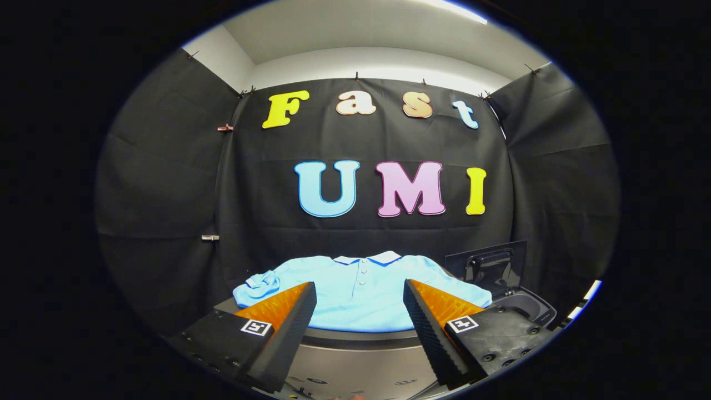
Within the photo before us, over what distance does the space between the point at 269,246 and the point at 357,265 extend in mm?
693

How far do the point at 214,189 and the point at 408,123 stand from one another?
1.149 meters

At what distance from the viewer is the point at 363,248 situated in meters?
0.877

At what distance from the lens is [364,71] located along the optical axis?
0.902 meters

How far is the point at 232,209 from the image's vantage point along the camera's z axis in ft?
2.621

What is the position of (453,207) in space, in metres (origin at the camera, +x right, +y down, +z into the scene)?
(0.510, -0.001, 0.896)

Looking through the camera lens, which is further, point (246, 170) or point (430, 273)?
point (246, 170)

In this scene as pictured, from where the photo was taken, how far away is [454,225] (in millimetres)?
895

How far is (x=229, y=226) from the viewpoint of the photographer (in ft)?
2.561

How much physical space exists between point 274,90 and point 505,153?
5.327 feet

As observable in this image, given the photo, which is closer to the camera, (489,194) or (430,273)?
(430,273)

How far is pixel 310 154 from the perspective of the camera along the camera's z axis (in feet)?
2.836

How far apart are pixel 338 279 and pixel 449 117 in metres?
1.164

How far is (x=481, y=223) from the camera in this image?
0.898 m

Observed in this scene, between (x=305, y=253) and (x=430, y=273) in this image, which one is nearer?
(x=430, y=273)

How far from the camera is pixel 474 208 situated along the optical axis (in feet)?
2.952

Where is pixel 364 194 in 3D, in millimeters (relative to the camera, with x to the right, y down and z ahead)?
(25, -75, 885)

